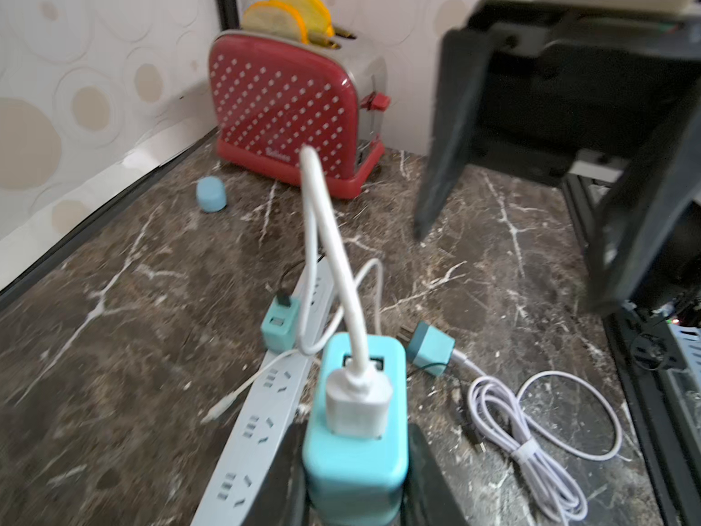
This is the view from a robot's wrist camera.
What's the distance from my viewpoint to pixel (194, 330), in m? The camera is separated from pixel (194, 330) by 0.351 meters.
From where this photo was taken, how far away is pixel (524, 264), in m? The range from the camera to pixel (524, 264) is 0.464 meters.
I want to know how far pixel (197, 354) is from the camera. Measure in m. In this image, the depth of pixel (197, 354) is roughly 0.333 meters.
From pixel (89, 16), how far is pixel (237, 242), in m? The distance separating pixel (89, 16) and pixel (237, 242) is roughly 0.345 meters.
Of pixel (89, 16) and pixel (506, 393), which one is farther from the camera? Between pixel (506, 393) and pixel (89, 16), the one lying at greater depth is pixel (89, 16).
